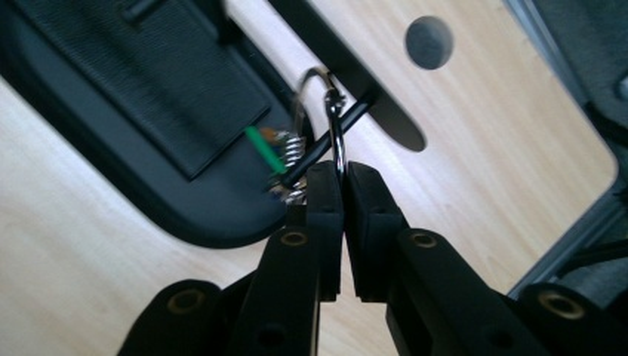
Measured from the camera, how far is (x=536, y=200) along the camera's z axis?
1.109ft

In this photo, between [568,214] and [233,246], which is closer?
[233,246]

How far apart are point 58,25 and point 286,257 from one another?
1.003ft

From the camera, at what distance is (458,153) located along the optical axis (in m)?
0.32

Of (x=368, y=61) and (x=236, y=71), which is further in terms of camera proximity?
(x=368, y=61)

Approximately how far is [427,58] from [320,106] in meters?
0.12

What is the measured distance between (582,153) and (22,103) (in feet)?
1.73

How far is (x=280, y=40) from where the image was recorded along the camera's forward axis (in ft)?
0.93

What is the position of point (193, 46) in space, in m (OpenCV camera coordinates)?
(-0.101, -0.110, 0.270)

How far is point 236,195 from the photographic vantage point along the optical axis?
28.6cm

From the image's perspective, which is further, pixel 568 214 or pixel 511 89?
pixel 568 214

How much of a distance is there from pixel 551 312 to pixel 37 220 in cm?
34.0

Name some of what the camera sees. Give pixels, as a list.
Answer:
- black peg (356, 113)
- key ring (335, 126)

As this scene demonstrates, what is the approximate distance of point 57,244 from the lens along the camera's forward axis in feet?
0.88

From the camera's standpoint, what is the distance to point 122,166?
10.58 inches

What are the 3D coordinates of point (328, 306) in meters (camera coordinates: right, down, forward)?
(0.014, 0.124, 0.310)

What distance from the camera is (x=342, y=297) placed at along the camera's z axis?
312mm

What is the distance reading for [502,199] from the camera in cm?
33.2
